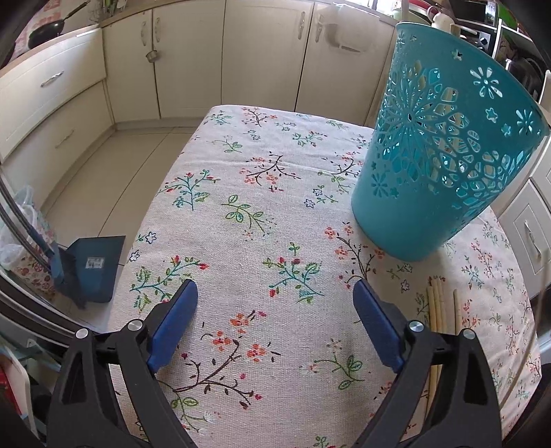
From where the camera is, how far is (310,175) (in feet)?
0.66

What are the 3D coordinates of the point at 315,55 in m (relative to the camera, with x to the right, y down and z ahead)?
(0.181, -0.739, 0.700)

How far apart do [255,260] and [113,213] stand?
2.637 ft

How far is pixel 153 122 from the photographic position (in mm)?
995

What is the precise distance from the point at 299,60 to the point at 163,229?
960 millimetres

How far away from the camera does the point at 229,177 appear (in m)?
0.18

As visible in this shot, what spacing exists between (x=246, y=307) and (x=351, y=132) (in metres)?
0.28

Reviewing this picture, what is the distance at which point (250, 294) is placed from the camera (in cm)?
12.4

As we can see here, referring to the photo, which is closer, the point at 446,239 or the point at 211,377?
the point at 211,377

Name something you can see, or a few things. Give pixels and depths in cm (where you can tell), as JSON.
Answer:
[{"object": "blue dustpan", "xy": [93, 265]}, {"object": "basket", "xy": [444, 162], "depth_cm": 8.4}]

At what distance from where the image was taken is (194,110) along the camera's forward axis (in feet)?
3.13

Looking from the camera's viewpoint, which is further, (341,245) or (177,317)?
(341,245)

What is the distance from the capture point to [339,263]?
0.478 ft

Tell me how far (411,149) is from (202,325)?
0.16 metres

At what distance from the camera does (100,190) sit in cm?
71.4

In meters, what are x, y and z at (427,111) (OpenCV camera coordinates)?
(0.081, -0.060, 0.079)

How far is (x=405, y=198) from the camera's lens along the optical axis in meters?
0.12
